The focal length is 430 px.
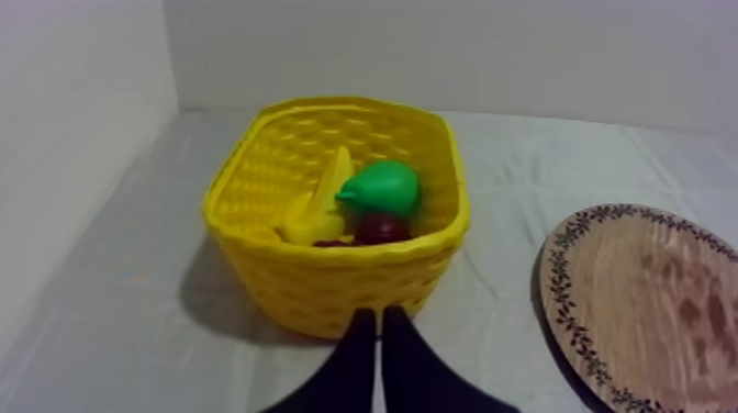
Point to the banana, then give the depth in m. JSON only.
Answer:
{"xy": [322, 207], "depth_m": 0.385}

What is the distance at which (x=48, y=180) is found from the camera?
358mm

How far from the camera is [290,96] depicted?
0.637m

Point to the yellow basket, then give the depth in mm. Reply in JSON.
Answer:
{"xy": [330, 287], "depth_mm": 255}

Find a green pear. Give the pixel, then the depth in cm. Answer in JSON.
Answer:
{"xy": [382, 187], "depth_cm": 37.6}

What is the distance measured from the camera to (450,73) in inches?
23.87

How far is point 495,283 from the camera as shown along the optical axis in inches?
14.00

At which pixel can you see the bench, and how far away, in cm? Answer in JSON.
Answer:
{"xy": [121, 319], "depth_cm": 31.8}

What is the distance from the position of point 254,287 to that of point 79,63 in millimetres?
360

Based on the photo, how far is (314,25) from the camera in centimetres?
57.4

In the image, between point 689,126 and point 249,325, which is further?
point 689,126

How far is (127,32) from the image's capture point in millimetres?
477

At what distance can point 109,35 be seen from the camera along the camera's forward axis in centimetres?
43.8

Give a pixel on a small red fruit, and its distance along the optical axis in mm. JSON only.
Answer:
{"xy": [380, 227], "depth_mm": 347}

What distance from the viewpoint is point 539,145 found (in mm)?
558

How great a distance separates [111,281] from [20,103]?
0.667 feet

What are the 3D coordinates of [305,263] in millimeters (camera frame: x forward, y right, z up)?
(241, -36, -30)

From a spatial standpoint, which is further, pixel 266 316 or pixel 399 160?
pixel 399 160

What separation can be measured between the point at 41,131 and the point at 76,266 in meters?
0.148

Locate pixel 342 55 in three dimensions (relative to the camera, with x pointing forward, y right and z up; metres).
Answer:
(0.599, -0.039, 0.229)

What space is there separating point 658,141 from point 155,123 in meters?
0.802

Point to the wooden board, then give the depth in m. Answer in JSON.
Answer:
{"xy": [648, 309], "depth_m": 0.312}

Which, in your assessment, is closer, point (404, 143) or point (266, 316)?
point (266, 316)
